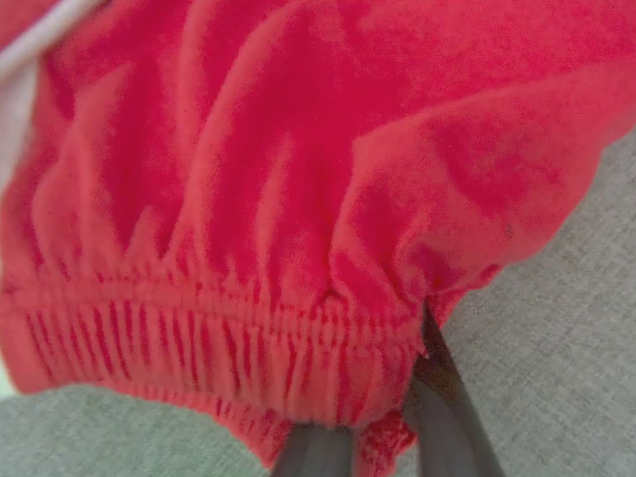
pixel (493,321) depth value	11 centimeters
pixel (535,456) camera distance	10 centimeters
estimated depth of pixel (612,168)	11 centimeters
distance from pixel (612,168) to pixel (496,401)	7 centimeters
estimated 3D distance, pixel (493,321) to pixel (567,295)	2 centimeters
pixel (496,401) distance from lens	10 centimeters
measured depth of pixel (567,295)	10 centimeters
